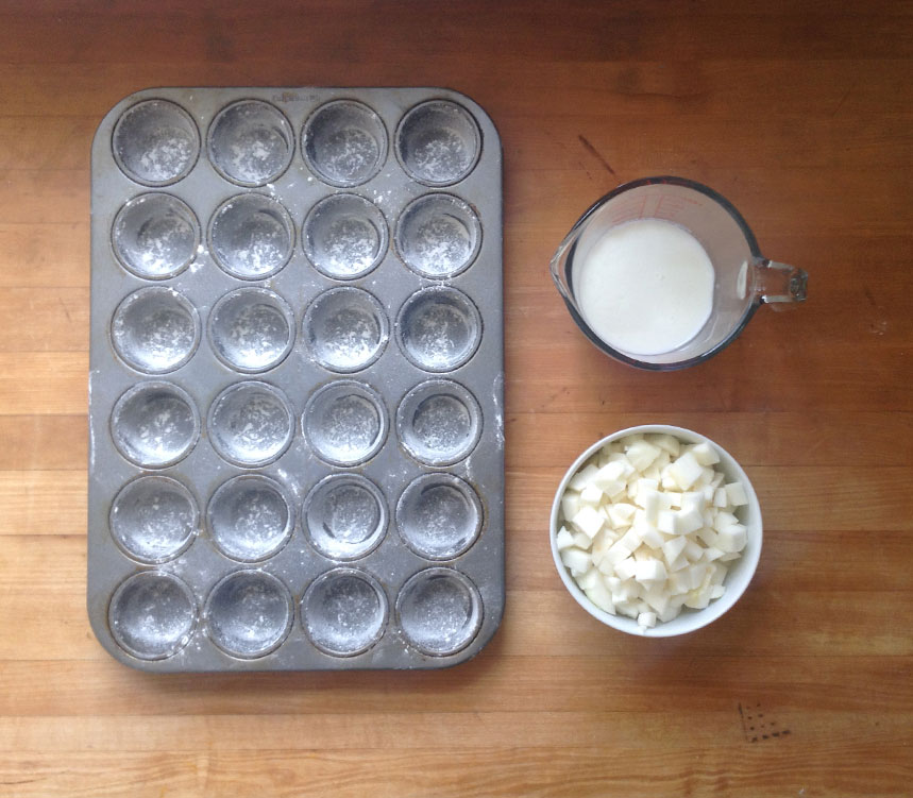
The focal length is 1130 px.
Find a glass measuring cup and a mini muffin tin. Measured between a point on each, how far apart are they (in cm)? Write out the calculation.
Glass measuring cup: pixel (719, 244), depth ≈ 72.7 cm
Mini muffin tin: pixel (297, 377), depth ≈ 75.2 cm
Offset across the image ≈ 28.6 cm
Depth offset = 75.2 - 72.7 = 2.5 cm
Total distance = sqrt(offset across the image^2 + depth offset^2) = sqrt(28.6^2 + 2.5^2) = 28.7 cm
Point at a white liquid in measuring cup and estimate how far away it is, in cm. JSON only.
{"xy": [645, 287], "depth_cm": 72.2}
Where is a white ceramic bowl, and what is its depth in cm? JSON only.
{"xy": [734, 566], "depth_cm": 73.7}
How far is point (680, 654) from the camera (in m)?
0.771
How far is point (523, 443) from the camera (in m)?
0.770
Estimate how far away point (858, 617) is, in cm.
77.2
